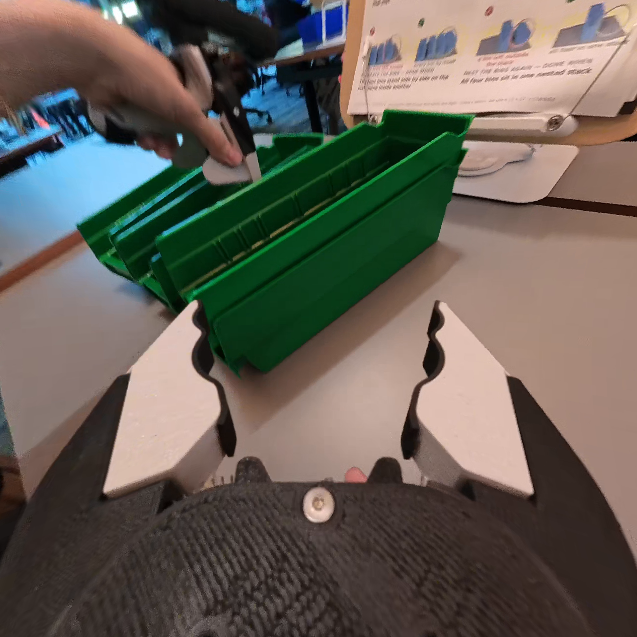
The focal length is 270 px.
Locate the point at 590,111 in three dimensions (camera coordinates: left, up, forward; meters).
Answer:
(-0.235, 0.178, 0.231)

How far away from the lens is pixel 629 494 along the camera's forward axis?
0.16 metres

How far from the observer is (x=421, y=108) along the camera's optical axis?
0.31 meters

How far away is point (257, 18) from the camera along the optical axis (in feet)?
0.86

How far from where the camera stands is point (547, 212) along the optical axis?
319 mm

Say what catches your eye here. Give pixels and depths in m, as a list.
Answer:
- instruction sheet [482, 58]: 0.267 m
- grey table [517, 310]: 0.251 m

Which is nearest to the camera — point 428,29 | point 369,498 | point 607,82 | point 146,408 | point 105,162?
point 369,498

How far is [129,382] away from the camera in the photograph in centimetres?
7.9

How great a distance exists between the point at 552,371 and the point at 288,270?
22.2 cm

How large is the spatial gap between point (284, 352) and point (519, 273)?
0.834ft

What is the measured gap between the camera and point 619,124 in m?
0.23

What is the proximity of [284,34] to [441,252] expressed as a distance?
3.88 m

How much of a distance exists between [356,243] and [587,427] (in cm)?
21.3

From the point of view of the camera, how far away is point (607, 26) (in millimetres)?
214

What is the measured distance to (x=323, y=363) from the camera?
0.26 metres

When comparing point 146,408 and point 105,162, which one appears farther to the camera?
point 105,162

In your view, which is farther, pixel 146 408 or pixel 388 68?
pixel 388 68

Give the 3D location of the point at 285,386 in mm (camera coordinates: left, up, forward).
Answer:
(32, -65, 259)
